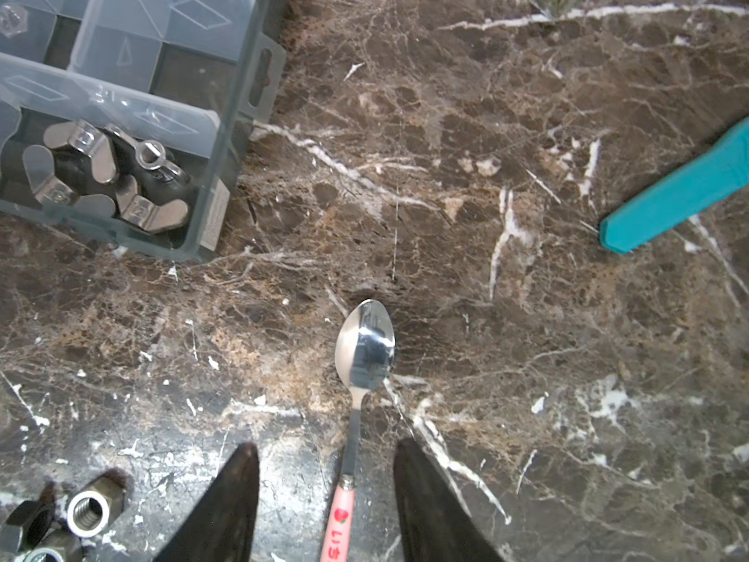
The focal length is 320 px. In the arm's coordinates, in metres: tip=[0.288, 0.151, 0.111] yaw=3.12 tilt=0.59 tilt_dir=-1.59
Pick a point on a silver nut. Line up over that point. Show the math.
Silver nut: pixel (95, 506)
Going straight down, the gripper lands at: (324, 387)
Offset right in the image: about -0.134 m
Offset up in the image: about -0.062 m
Image right, in the arm's axes = (cos(yaw), sin(yaw)) = (cos(3.12), sin(3.12)) = (-1.000, 0.022)
Image up, in the arm's axes = (-sin(yaw), cos(yaw)) = (-0.022, -1.000)
Move = offset right * image right + offset up * image up = -0.134 * (-1.000, 0.022) + (-0.062) * (-0.022, -1.000) = (0.135, 0.059) m
New position = tip + move = (0.288, 0.151) + (0.135, 0.059) = (0.423, 0.210) m
Distance to move = sqrt(0.135^2 + 0.059^2) = 0.147 m
Lined up before moving (within 0.02 m)? 0.147 >= 0.02, so no
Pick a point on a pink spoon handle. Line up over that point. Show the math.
Pink spoon handle: pixel (335, 537)
Going straight down, the gripper lands at: (324, 387)
Offset right in the image: about 0.007 m
Offset up in the image: about -0.072 m
Image right, in the arm's axes = (cos(yaw), sin(yaw)) = (cos(3.12), sin(3.12)) = (-1.000, 0.022)
Image up, in the arm's axes = (-sin(yaw), cos(yaw)) = (-0.022, -1.000)
Move = offset right * image right + offset up * image up = 0.007 * (-1.000, 0.022) + (-0.072) * (-0.022, -1.000) = (-0.005, 0.072) m
New position = tip + move = (0.288, 0.151) + (-0.005, 0.072) = (0.283, 0.223) m
Distance to move = sqrt((-0.005)^2 + 0.072^2) = 0.072 m
Lined up before moving (within 0.02 m)? 0.072 >= 0.02, so no
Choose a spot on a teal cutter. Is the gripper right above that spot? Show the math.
Teal cutter: pixel (625, 223)
Going straight down, the gripper lands at: (324, 387)
Offset right in the image: about 0.193 m
Offset up in the image: about 0.096 m
Image right, in the arm's axes = (cos(yaw), sin(yaw)) = (cos(3.12), sin(3.12)) = (-1.000, 0.022)
Image up, in the arm's axes = (-sin(yaw), cos(yaw)) = (-0.022, -1.000)
Move = offset right * image right + offset up * image up = 0.193 * (-1.000, 0.022) + 0.096 * (-0.022, -1.000) = (-0.195, -0.092) m
New position = tip + move = (0.288, 0.151) + (-0.195, -0.092) = (0.093, 0.059) m
Distance to move = sqrt((-0.195)^2 + (-0.092)^2) = 0.216 m
Lined up (within 0.02 m)? 0.216 >= 0.02, so no
